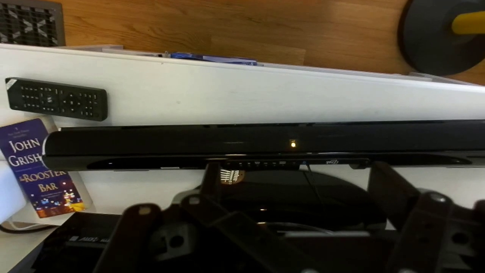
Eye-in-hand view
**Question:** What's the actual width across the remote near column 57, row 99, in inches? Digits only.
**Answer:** 2

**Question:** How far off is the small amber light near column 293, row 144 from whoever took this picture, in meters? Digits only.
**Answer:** 0.43

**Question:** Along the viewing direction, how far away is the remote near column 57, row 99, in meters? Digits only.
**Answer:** 0.48

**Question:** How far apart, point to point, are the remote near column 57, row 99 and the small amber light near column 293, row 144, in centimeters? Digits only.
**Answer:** 41

